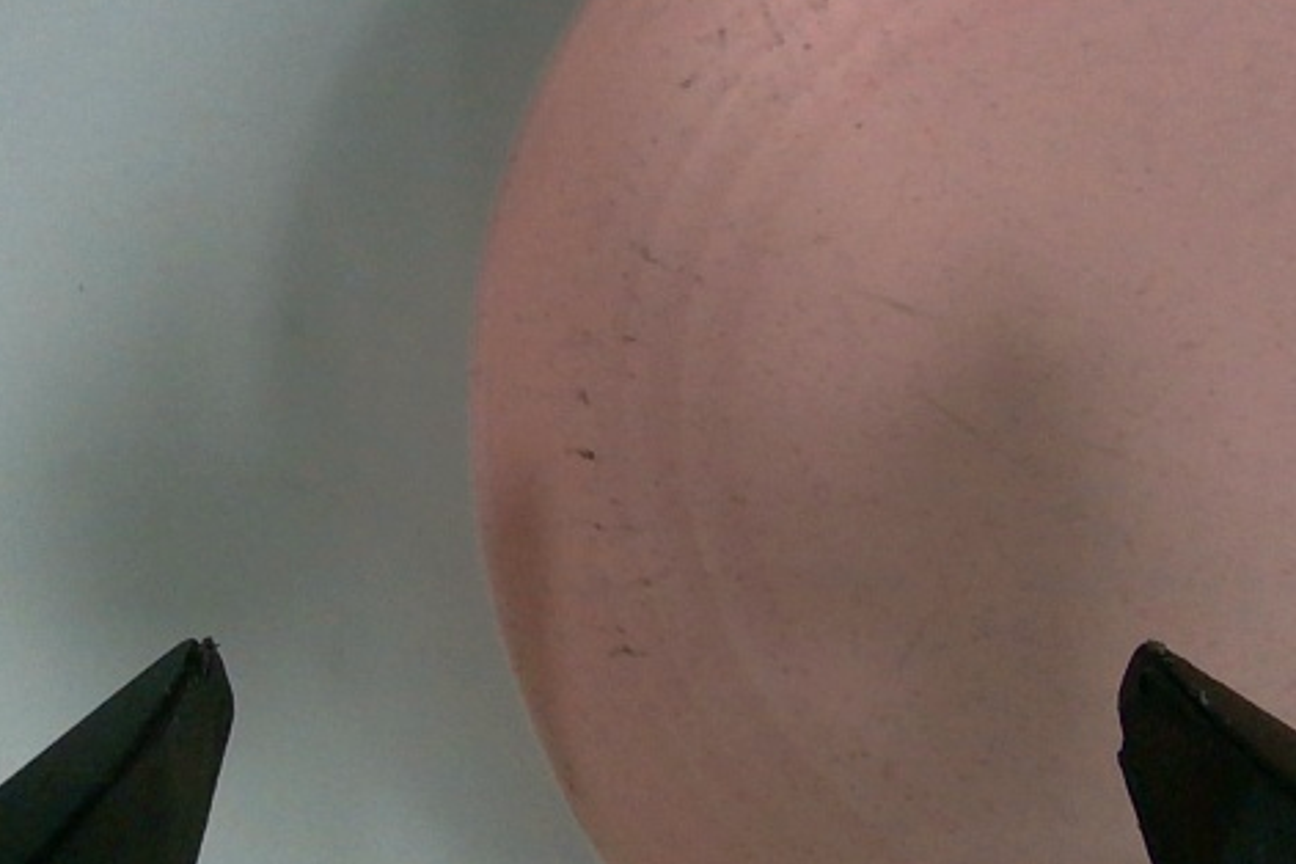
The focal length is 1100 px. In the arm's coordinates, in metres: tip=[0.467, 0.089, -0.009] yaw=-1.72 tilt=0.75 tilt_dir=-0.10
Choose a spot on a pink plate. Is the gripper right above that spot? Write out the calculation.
Pink plate: at (953, 342)
Going straight down, the gripper lands at: (628, 660)
Error right in the picture ~ 0.048 m
Error up in the picture ~ 0.048 m
Picture right, in the arm's axes = (cos(yaw), sin(yaw)) = (cos(-1.72), sin(-1.72)) = (-0.149, -0.989)
Picture up, in the arm's axes = (-sin(yaw), cos(yaw)) = (0.989, -0.149)
Move = error right * picture right + error up * picture up = 0.048 * (-0.149, -0.989) + 0.048 * (0.989, -0.149) = (0.040, -0.055) m
New position = tip + move = (0.467, 0.089) + (0.040, -0.055) = (0.507, 0.034) m
Length of the move = sqrt(0.040**2 + (-0.055)**2) = 0.068 m
Lined up (within 0.02 m)? 0.068 >= 0.02, so no
